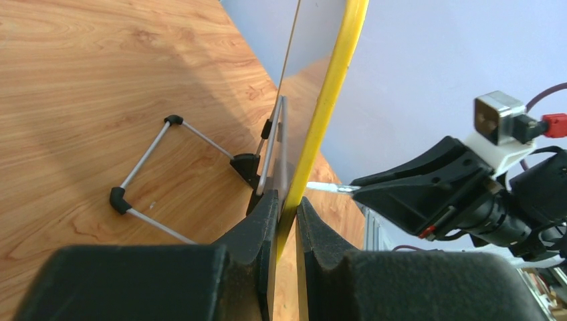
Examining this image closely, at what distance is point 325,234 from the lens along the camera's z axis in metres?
0.091

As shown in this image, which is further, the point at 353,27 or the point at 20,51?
the point at 20,51

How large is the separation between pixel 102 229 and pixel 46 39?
0.628ft

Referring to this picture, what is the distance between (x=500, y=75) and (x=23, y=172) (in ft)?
2.733

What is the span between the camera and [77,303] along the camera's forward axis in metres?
0.030

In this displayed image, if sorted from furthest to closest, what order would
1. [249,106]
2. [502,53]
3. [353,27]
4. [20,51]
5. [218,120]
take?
[502,53], [249,106], [218,120], [20,51], [353,27]

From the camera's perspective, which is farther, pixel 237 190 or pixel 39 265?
pixel 237 190

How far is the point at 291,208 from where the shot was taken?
0.122 meters

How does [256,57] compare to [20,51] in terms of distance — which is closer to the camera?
[20,51]

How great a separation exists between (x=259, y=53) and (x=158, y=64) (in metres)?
0.439

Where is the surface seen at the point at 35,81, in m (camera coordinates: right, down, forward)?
(-0.214, -0.069, 0.241)

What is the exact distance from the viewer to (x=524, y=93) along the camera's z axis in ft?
2.130

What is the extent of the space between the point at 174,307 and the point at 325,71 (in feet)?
0.279

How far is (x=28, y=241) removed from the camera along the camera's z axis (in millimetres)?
187

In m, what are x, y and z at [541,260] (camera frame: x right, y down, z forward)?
(0.317, 0.121, 0.357)

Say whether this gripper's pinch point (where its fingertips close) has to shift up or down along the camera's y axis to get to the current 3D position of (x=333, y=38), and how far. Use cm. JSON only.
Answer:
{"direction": "up", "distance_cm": 6.0}

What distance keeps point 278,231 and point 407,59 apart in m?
0.700

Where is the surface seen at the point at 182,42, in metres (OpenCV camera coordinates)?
(-0.173, -0.198, 0.469)

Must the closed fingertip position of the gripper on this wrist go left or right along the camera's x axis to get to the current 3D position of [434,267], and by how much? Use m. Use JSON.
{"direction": "right", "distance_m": 0.017}

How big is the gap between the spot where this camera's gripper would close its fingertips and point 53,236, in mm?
174

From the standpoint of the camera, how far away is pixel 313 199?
58.3 cm

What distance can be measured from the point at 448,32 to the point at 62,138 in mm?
742

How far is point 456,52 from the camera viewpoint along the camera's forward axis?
2.162 feet

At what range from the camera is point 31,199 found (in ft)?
0.653

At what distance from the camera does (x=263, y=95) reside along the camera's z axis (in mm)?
643

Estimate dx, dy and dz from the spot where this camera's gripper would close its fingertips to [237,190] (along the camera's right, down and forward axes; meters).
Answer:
(-0.069, 0.018, 0.245)

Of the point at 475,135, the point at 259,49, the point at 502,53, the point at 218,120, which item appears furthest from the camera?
the point at 259,49
